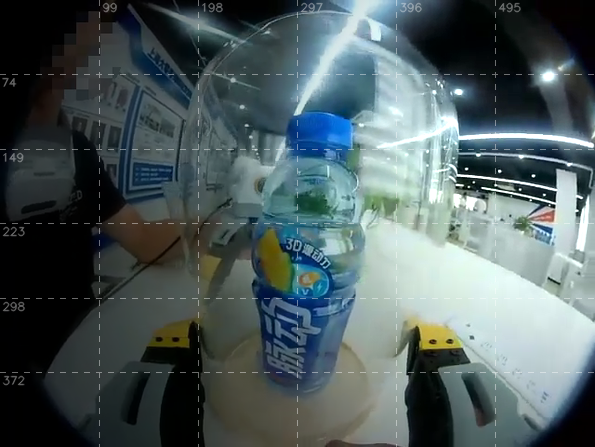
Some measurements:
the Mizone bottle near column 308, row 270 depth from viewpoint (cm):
9.1
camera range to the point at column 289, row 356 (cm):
11.1
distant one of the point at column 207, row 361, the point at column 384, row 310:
point at column 384, row 310
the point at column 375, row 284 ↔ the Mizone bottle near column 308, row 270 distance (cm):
34.9
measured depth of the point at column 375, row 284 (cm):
39.1
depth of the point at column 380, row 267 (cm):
48.2
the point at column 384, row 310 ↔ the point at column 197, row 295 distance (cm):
31.4
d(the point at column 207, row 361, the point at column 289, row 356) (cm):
12.2
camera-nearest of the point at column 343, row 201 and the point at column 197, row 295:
point at column 343, row 201
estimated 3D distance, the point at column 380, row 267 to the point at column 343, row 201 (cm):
44.1
